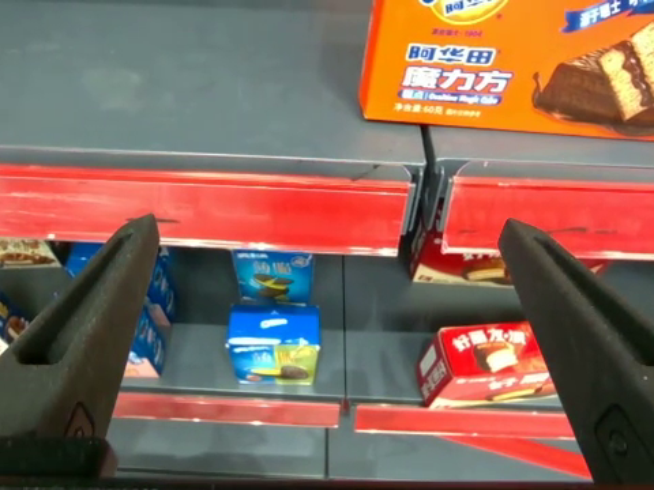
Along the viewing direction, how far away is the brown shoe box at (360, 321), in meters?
Not visible.
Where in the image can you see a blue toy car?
No blue toy car in view.
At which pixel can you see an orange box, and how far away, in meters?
(534, 63), 0.201 m
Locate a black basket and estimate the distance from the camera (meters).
Black basket not visible.
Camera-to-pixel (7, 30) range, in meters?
0.261 m.
